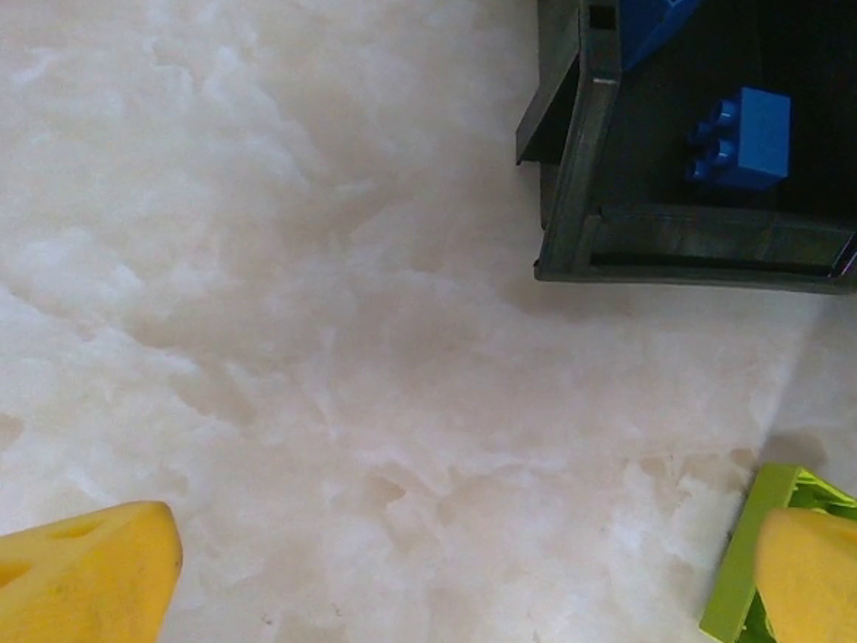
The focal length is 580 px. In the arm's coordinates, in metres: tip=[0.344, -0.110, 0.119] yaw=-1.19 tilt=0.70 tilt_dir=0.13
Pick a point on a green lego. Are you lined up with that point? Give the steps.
Green lego: at (732, 620)
Spot straight below the gripper: (403, 491)
Offset right in the picture ≈ 0.106 m
Offset up in the picture ≈ -0.040 m
Picture right, in the arm's axes = (cos(yaw), sin(yaw)) = (cos(-1.19), sin(-1.19)) = (0.372, -0.928)
Picture up, in the arm's axes = (-sin(yaw), cos(yaw)) = (0.928, 0.372)
Move = offset right × picture right + offset up × picture up = 0.106 × (0.372, -0.928) + (-0.040) × (0.928, 0.372) = (0.002, -0.113) m
Target = tip + move = (0.344, -0.110) + (0.002, -0.113) = (0.346, -0.223) m
Distance to move = √(0.002² + (-0.113)²) = 0.113 m
Lined up (within 0.02 m)? 0.113 ≥ 0.02, so no
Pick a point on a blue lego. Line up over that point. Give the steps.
Blue lego: at (742, 142)
Spot straight below the gripper: (403, 491)
Offset right in the picture ≈ 0.112 m
Offset up in the picture ≈ 0.119 m
Picture right, in the arm's axes = (cos(yaw), sin(yaw)) = (cos(-1.19), sin(-1.19)) = (0.372, -0.928)
Picture up, in the arm's axes = (-sin(yaw), cos(yaw)) = (0.928, 0.372)
Move = offset right × picture right + offset up × picture up = 0.112 × (0.372, -0.928) + 0.119 × (0.928, 0.372) = (0.152, -0.060) m
Target = tip + move = (0.344, -0.110) + (0.152, -0.060) = (0.496, -0.170) m
Distance to move = √(0.152² + (-0.060)²) = 0.163 m
Already lined up (within 0.02 m)? 0.163 ≥ 0.02, so no
